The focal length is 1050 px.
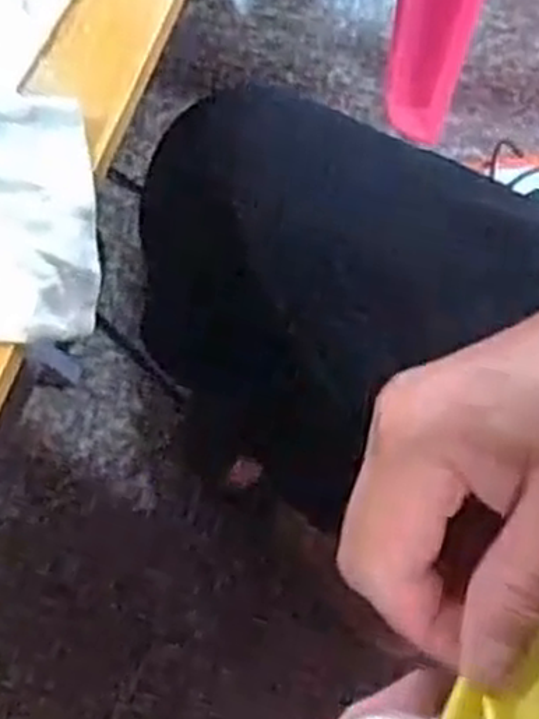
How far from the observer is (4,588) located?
0.86 m

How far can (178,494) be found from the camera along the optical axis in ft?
2.98

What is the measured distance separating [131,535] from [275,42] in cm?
53.9

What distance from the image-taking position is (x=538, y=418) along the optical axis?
0.26 m

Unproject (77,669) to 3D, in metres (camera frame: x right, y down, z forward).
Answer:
(-0.150, 0.239, 0.856)

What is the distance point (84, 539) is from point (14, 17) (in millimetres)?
533

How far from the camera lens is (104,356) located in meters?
0.93

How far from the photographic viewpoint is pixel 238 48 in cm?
109.5

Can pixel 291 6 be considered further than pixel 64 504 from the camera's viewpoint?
Yes

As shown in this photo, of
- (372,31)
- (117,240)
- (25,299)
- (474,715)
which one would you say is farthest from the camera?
(372,31)

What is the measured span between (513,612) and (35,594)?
0.65 metres

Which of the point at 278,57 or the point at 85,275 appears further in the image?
the point at 278,57

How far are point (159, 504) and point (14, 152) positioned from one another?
53.7 cm

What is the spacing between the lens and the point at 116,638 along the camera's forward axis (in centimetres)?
87.2

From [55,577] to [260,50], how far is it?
0.57 metres

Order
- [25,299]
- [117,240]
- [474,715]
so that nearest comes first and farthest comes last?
[474,715] < [25,299] < [117,240]

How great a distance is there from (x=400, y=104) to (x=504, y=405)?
828 millimetres

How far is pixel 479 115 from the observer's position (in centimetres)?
105.2

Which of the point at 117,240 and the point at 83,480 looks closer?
the point at 83,480

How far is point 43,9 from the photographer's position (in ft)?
1.45

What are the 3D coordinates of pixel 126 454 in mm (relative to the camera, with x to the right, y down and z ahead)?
(-121, 79, 908)

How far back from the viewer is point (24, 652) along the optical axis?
84.8 cm

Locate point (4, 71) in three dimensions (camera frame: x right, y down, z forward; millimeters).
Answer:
(-109, -117, 421)
